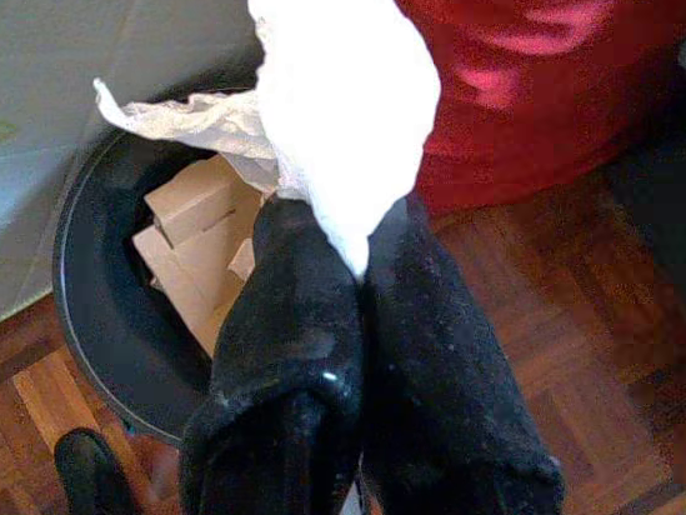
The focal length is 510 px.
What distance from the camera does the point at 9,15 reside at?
0.25 m

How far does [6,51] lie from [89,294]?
0.710 ft

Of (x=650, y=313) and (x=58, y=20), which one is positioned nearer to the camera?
(x=58, y=20)

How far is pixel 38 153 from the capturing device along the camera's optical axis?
37.3 cm

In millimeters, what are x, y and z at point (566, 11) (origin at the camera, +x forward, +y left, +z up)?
(221, -99, 109)

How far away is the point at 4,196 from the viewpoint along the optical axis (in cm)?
40.2

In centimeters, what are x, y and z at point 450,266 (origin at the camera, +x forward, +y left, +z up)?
(6.8, -1.4, -0.1)

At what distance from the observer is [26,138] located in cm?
35.1

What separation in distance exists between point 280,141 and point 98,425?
735 mm

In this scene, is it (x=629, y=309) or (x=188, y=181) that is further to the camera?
(x=629, y=309)

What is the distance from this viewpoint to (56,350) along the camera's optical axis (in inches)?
26.98

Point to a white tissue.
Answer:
[334, 108]

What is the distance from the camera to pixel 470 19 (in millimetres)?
224

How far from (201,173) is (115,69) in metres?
0.16

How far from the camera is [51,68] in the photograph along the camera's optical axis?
0.985 feet

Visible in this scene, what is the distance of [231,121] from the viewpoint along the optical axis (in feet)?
0.29

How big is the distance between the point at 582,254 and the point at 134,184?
554 mm

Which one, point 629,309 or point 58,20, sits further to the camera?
point 629,309
